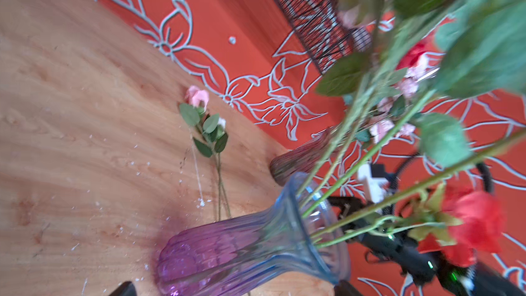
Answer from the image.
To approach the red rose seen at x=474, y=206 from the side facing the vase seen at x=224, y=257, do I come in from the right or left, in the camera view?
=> Left
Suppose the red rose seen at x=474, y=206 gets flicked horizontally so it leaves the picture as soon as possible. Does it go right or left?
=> Right
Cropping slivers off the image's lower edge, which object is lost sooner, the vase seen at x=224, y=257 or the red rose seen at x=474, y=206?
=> The vase
